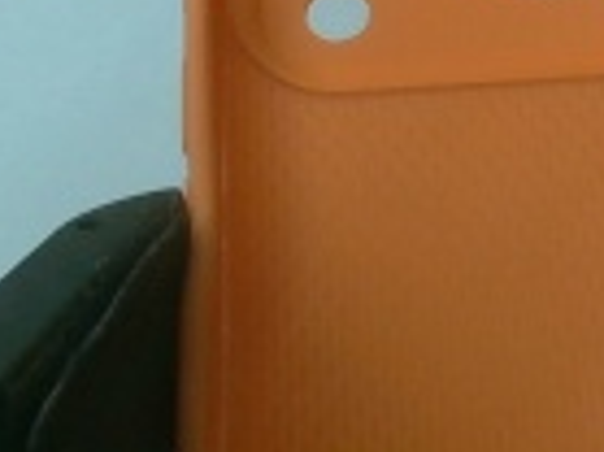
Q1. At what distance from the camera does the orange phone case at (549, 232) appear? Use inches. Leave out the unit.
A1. 3.5

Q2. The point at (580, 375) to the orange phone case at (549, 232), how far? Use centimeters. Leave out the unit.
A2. 1.4

